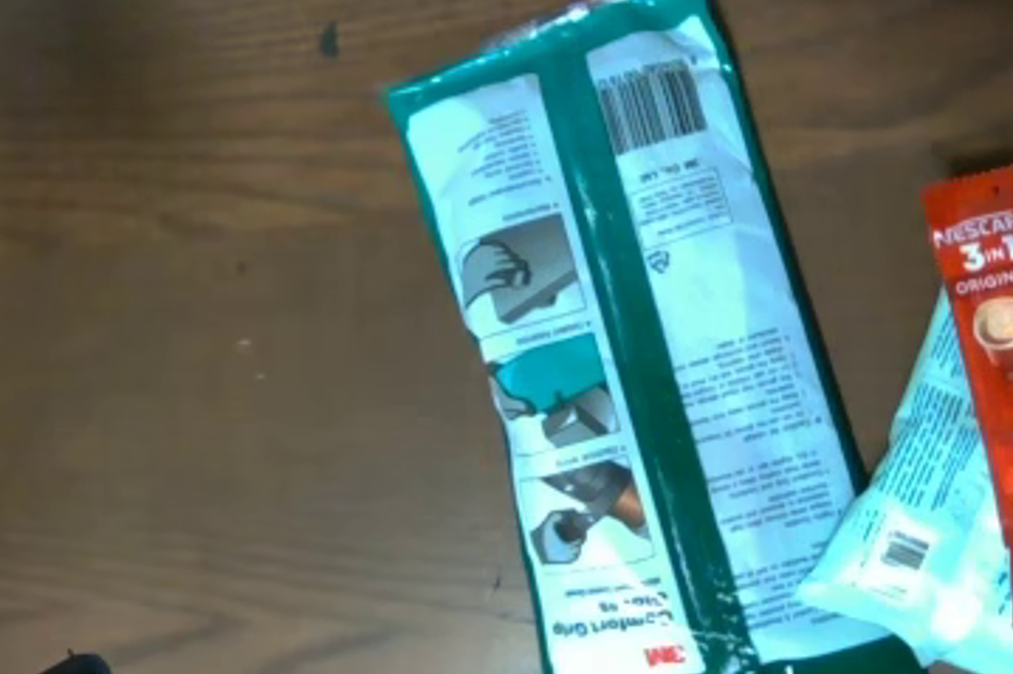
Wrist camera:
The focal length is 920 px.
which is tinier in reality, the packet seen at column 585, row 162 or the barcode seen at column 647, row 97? the barcode
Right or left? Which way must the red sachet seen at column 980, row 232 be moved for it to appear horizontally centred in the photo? left
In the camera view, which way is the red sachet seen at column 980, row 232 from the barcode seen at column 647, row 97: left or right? right
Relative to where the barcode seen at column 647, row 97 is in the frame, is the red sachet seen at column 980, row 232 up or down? down
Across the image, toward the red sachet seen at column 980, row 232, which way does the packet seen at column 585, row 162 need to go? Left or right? right
